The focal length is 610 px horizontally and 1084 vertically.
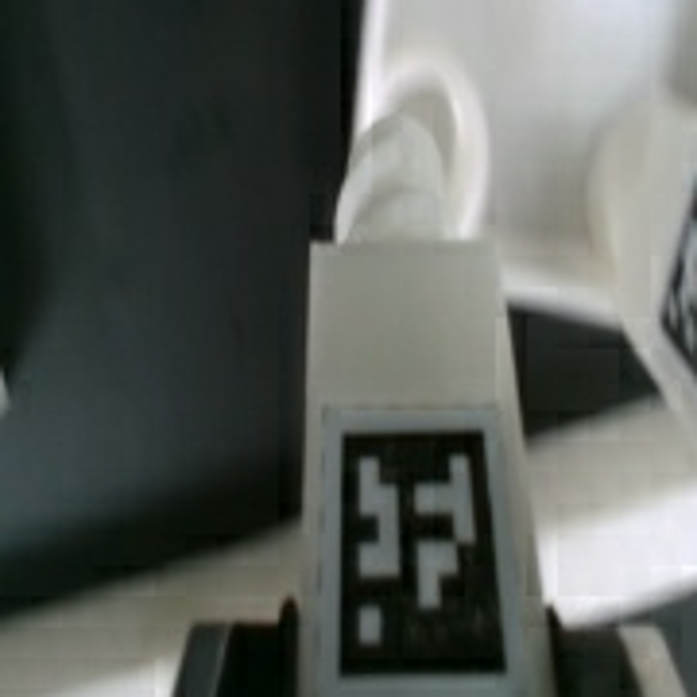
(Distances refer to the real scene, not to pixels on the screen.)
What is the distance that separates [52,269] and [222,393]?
0.053 m

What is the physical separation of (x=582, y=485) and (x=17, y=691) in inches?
6.90

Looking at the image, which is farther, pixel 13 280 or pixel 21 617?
pixel 21 617

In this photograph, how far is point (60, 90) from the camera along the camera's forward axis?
0.567ft

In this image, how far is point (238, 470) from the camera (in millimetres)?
201

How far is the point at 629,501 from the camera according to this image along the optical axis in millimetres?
174

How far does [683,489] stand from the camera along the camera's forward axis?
0.173 metres

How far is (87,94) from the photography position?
0.173 metres

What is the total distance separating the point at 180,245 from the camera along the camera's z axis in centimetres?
18.3

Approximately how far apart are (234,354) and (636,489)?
0.123 meters

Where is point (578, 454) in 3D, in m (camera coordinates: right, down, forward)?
(0.071, 0.019, 0.186)

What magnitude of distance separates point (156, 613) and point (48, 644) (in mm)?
36

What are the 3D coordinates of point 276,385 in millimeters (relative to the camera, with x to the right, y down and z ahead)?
(-23, 7, 194)

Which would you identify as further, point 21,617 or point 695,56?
point 21,617

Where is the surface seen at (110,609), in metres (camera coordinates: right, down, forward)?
(-0.077, 0.048, 0.203)

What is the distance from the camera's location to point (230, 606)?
191 mm

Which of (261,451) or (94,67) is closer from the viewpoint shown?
(94,67)

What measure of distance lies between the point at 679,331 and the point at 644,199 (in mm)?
27

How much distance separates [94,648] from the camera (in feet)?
0.640

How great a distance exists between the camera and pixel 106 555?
0.681 ft

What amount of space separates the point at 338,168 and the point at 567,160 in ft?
0.220
